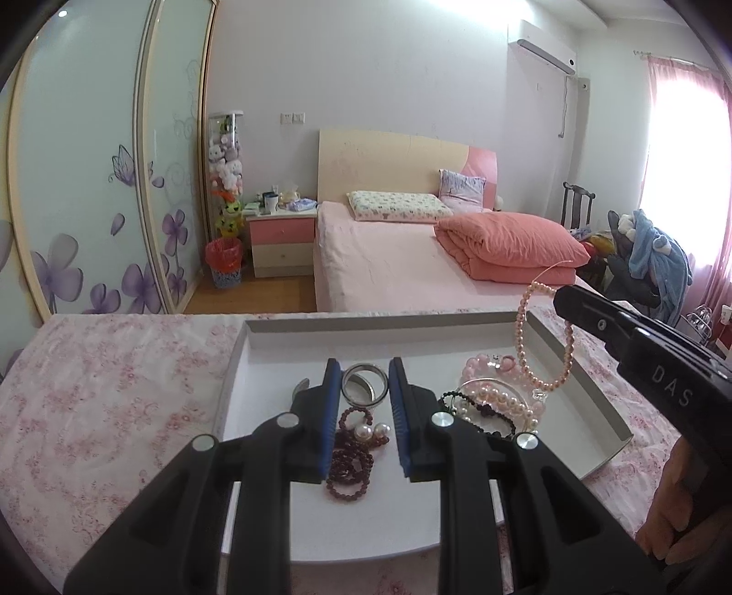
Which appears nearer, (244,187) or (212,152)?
(212,152)

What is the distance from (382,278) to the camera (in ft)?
3.551

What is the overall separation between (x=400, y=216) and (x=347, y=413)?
5.264ft

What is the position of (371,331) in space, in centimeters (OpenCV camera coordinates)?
(0.7, 3.2, 27.8)

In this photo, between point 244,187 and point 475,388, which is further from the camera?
point 244,187

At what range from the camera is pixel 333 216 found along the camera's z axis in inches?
67.56

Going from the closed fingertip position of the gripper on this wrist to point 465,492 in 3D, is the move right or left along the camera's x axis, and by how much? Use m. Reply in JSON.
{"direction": "right", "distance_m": 0.022}

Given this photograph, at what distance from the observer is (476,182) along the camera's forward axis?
1.988m

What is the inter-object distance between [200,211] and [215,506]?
2.200 metres

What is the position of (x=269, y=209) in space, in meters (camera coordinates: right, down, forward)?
(-0.633, -0.593, 1.729)

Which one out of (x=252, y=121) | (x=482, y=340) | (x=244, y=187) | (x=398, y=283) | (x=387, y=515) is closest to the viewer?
(x=387, y=515)

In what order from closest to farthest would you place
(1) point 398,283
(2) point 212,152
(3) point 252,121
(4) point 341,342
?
(4) point 341,342
(1) point 398,283
(2) point 212,152
(3) point 252,121

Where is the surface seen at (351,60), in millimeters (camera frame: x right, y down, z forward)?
(-98, -1732, 1499)

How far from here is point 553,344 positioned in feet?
0.860

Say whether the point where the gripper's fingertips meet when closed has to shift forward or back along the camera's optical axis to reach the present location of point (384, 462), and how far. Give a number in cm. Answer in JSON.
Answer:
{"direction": "forward", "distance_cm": 4.6}

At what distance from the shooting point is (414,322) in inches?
11.20

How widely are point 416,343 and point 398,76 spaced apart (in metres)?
2.180

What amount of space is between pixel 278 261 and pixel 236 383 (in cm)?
174.7

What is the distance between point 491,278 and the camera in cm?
112.4

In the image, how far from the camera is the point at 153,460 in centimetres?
14.2

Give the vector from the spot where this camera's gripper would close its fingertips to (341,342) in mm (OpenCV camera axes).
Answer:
(-23, 8, 141)

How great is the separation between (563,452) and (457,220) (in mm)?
1259

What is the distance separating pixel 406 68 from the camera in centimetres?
158.8

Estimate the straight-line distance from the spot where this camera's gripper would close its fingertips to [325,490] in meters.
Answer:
0.098

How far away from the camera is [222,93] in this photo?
1.433m

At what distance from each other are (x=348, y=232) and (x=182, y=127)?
4.280ft

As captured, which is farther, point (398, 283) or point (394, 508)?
point (398, 283)
